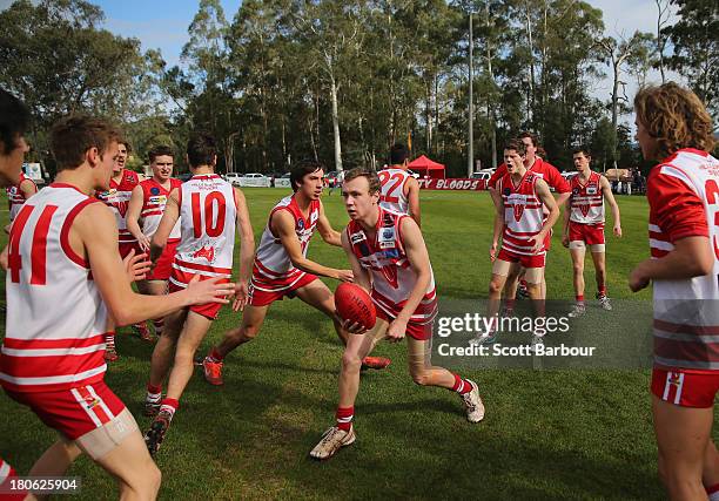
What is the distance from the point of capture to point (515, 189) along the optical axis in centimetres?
681

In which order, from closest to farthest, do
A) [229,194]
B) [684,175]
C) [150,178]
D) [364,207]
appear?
[684,175] → [364,207] → [229,194] → [150,178]

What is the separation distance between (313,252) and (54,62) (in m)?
48.7

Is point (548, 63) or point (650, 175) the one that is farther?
point (548, 63)

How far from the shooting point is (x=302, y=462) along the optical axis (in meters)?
4.07

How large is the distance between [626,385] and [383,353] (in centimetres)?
255

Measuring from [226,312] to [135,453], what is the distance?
5988 mm

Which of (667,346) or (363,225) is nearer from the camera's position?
(667,346)

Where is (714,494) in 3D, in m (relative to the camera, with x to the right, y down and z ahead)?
(1.70, 1.17, 2.66)

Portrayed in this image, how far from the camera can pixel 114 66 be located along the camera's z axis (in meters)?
52.7

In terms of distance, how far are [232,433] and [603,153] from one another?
51.2 meters

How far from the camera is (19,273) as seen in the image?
96.7 inches

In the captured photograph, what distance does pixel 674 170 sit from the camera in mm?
2432

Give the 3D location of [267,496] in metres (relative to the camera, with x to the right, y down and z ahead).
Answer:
(-0.60, 1.61, 3.64)

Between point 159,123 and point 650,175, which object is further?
point 159,123

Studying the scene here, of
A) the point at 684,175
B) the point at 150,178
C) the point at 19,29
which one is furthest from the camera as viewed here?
the point at 19,29

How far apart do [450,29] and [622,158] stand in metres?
20.8

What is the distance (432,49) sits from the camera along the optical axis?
56.1 meters

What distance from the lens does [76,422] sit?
2439 millimetres

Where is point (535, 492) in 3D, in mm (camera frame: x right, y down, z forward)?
(1141, 1572, 3625)

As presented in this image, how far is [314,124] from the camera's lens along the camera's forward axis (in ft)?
202

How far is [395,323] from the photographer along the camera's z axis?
380 cm

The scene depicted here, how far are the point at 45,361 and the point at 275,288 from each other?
3280 mm
